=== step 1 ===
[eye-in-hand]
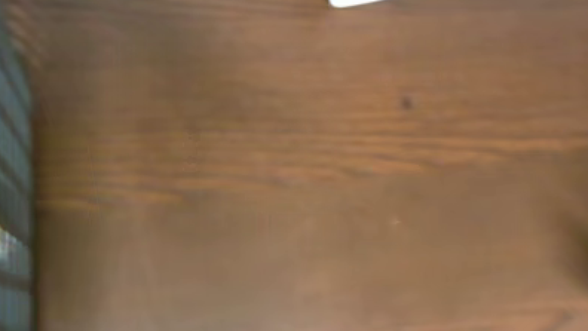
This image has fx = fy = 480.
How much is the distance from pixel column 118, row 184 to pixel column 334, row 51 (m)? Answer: 0.276 m
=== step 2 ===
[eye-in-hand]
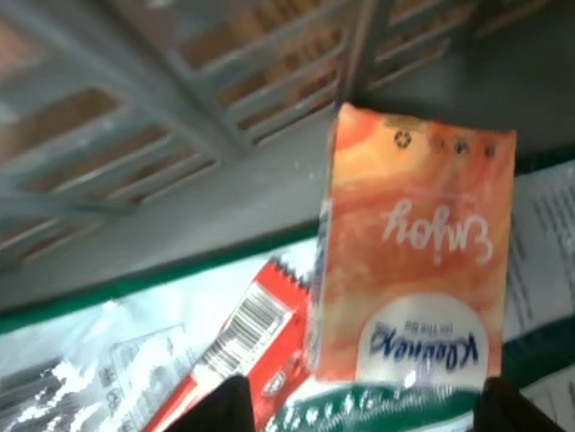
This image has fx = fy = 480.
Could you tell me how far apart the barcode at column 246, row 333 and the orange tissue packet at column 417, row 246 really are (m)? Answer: 0.060 m
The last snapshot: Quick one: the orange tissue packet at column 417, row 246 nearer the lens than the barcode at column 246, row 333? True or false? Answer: True
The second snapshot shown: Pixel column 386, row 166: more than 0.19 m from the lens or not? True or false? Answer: False
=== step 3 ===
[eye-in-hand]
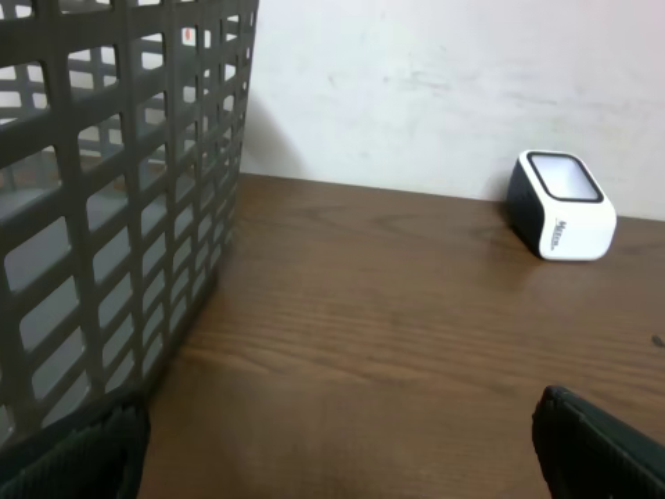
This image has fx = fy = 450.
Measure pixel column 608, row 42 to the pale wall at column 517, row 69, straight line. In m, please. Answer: 0.106 m
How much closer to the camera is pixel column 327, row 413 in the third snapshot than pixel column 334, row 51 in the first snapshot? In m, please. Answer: 0.258 m
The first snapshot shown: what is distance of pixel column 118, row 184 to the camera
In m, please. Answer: 0.459 m
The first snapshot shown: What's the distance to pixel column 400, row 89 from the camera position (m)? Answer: 0.559 m
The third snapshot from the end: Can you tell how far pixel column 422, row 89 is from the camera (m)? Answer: 0.566 m
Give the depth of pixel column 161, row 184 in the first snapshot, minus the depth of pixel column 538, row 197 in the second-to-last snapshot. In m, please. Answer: 0.316 m
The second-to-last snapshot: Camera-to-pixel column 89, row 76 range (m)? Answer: 0.057 m
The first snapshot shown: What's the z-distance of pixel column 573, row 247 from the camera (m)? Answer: 0.550 m
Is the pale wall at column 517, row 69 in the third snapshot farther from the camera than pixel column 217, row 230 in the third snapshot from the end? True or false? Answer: True
